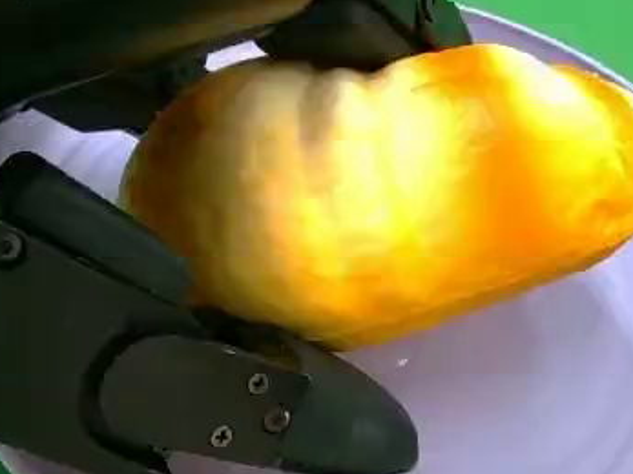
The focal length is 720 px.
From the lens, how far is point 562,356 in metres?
0.176

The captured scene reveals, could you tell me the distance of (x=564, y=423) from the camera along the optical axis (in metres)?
0.162

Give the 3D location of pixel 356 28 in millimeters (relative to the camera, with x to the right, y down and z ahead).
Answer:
(7, -35, 117)

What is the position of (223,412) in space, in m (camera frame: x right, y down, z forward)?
(-0.012, 0.023, 0.094)

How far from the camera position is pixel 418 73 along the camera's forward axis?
0.120m

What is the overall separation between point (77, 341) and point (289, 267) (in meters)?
0.039

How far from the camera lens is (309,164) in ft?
0.378

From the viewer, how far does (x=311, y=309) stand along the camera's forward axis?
0.116 meters

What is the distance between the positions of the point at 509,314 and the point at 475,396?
0.090 ft

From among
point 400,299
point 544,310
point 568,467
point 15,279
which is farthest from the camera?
point 544,310

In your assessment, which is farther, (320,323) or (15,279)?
(320,323)

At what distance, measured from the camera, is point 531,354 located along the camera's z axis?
17.6cm

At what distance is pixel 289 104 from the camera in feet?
0.384

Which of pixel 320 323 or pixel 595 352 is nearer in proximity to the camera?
pixel 320 323

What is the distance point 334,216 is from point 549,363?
0.087 m

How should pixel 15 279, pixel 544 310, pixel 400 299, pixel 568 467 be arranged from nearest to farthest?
pixel 15 279 < pixel 400 299 < pixel 568 467 < pixel 544 310

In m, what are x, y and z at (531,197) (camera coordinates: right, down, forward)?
(0.035, -0.006, 0.114)

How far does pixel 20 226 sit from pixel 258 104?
0.154ft

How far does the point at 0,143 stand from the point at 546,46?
0.554ft

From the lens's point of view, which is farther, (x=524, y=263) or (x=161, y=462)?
(x=524, y=263)

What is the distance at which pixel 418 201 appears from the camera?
0.374ft

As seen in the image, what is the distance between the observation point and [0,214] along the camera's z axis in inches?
3.13
